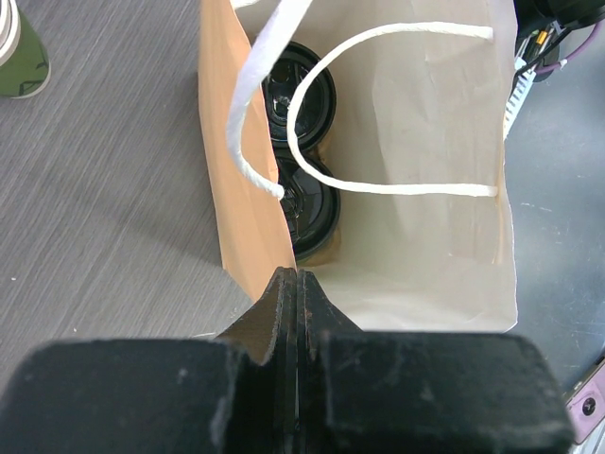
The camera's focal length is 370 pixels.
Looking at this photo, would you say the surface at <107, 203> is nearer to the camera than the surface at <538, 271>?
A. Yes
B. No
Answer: A.
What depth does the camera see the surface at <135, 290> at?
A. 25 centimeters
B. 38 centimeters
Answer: B.
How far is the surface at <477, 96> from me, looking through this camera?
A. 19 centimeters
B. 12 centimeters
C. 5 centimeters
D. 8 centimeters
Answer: A.
